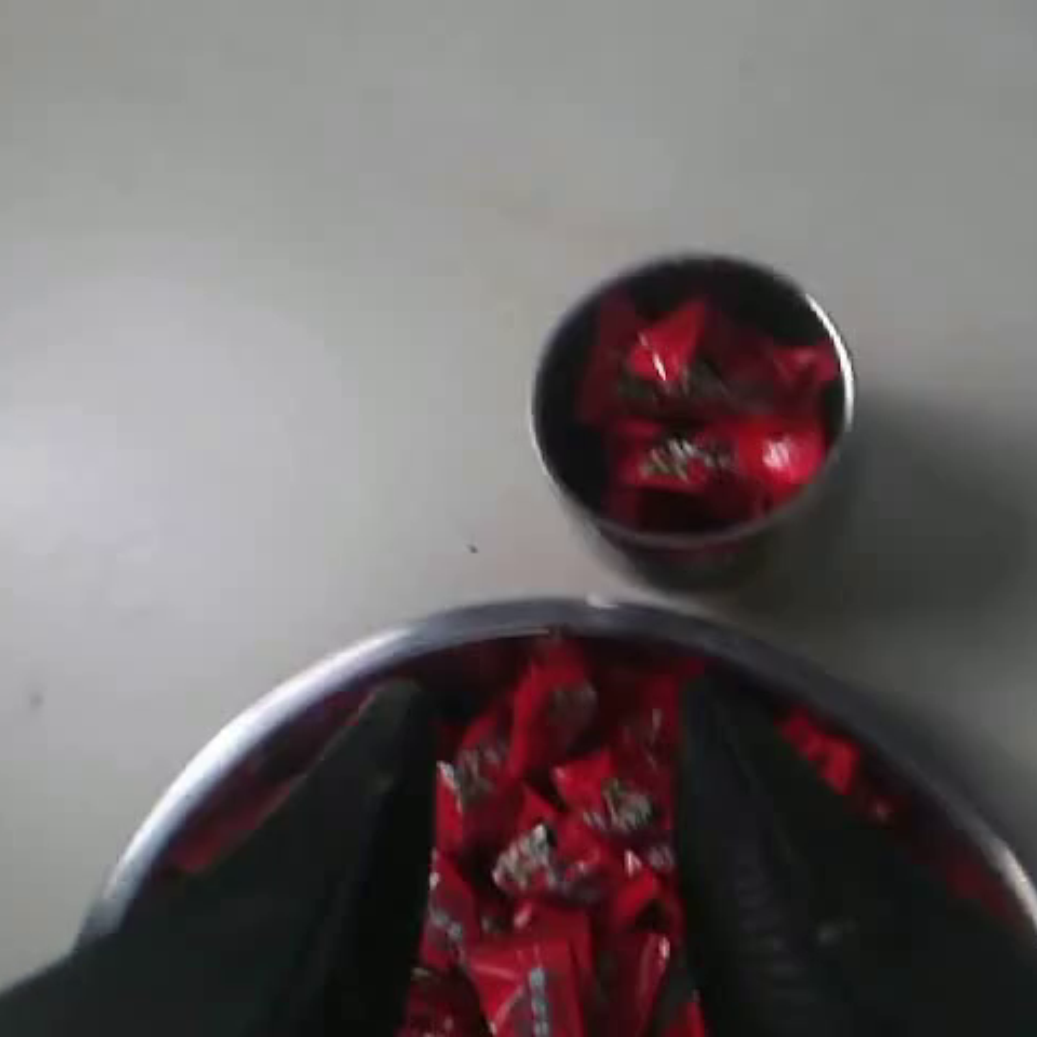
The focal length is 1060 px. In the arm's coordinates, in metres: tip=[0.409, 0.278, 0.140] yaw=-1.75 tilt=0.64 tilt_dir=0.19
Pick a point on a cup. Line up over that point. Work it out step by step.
Cup: at (679, 564)
Going straight down, the gripper lands at: (708, 744)
Offset right in the image ≈ 0.000 m
Offset up in the image ≈ 0.037 m
Image right, in the arm's axes = (cos(yaw), sin(yaw)) = (cos(-1.75), sin(-1.75)) = (-0.178, -0.984)
Image up, in the arm's axes = (-sin(yaw), cos(yaw)) = (0.984, -0.178)
Move = offset right · image right + offset up · image up = 0.000 · (-0.178, -0.984) + 0.037 · (0.984, -0.178) = (0.036, -0.007) m
Goal = tip + move = (0.409, 0.278) + (0.036, -0.007) = (0.445, 0.271) m
Length of the move = √(0.036² + (-0.007)²) = 0.037 m
Lined up before moving (within 0.02 m)? 0.037 ≥ 0.02, so no
